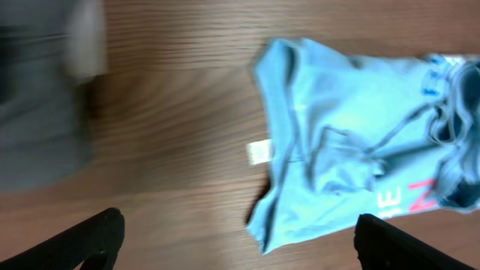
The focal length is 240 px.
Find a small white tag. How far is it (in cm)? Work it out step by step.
Pixel: (259, 151)
Edge pixels: (247, 154), (270, 150)
Size in pixels = sqrt((270 - 247)^2 + (154 - 150)^2) = 23 px
True size: about 2.6 cm
Depth = focal length * true size / size in pixels = 240 * 2.6 / 23 = 27.1 cm
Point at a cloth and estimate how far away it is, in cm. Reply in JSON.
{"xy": [370, 116], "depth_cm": 26.3}
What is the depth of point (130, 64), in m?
0.218
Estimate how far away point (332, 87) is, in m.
0.253
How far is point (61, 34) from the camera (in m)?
0.147
